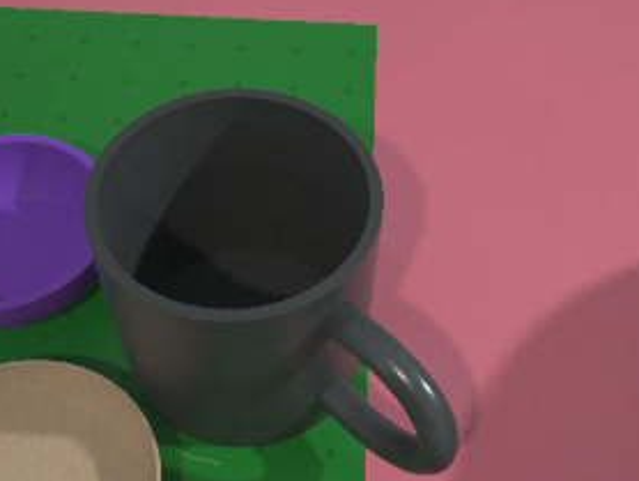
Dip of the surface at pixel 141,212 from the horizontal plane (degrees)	89
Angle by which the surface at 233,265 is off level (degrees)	0
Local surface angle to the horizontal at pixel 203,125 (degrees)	90
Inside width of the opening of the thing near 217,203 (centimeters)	6.9
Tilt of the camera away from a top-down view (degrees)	37
